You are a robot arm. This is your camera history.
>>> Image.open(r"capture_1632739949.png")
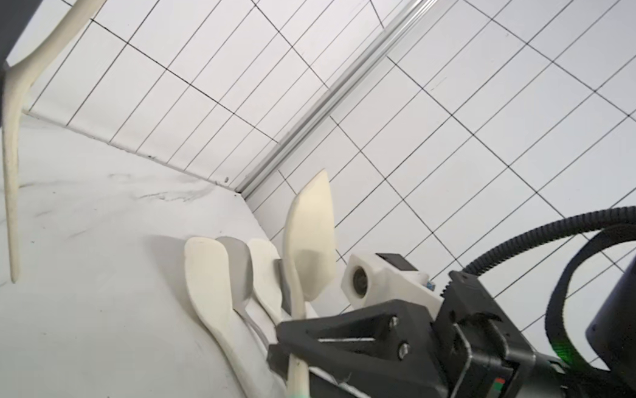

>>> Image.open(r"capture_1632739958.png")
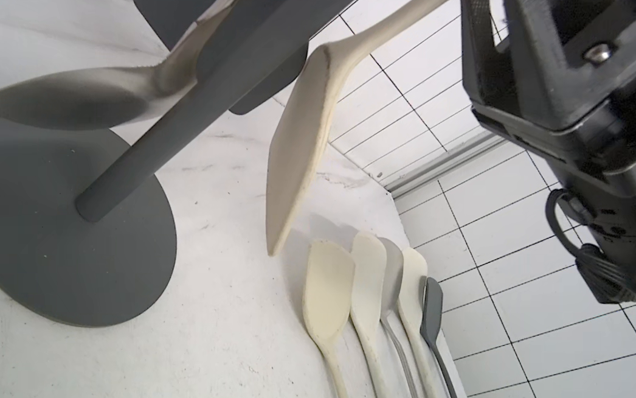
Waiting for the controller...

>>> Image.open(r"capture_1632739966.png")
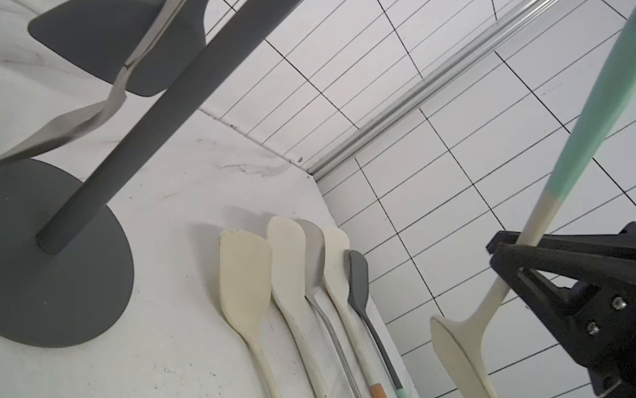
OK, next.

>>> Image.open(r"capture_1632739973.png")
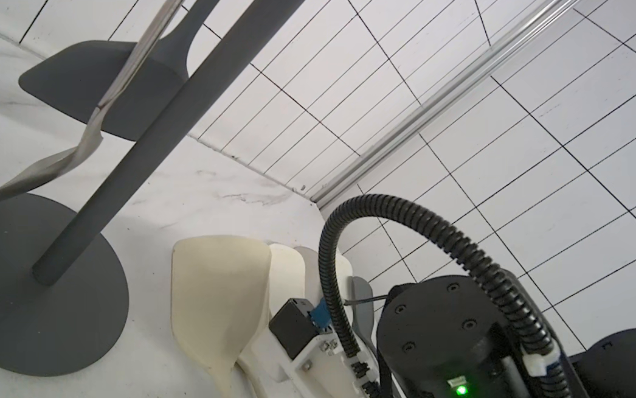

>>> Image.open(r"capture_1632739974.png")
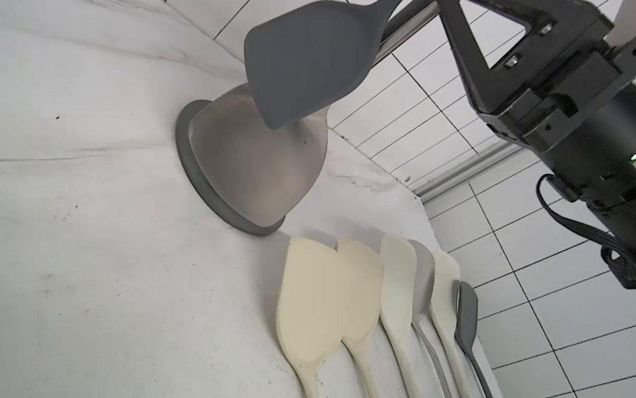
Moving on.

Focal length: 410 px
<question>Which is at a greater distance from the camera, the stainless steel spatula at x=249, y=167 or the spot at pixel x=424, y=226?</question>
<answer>The spot at pixel x=424, y=226</answer>
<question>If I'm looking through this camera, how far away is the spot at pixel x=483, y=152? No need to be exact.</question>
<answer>87 cm</answer>
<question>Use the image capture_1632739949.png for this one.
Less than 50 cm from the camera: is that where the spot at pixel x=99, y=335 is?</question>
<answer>Yep</answer>
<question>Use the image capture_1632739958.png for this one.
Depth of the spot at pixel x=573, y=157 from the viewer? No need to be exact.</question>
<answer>17 cm</answer>
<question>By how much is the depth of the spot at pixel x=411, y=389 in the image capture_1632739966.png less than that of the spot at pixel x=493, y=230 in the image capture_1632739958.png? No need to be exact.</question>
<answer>14 cm</answer>
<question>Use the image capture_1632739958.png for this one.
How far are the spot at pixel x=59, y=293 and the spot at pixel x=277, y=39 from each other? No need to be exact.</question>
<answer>17 cm</answer>
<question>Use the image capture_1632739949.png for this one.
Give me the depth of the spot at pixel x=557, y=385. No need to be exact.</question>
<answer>21 cm</answer>
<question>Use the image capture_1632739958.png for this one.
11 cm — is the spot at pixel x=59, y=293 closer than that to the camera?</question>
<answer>Nope</answer>
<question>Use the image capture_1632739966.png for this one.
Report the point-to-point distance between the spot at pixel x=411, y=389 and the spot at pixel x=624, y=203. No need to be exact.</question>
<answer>42 cm</answer>
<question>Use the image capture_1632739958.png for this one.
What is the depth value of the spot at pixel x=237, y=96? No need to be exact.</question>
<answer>20 cm</answer>
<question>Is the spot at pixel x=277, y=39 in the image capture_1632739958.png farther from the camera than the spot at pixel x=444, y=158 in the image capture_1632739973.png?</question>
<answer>Nope</answer>
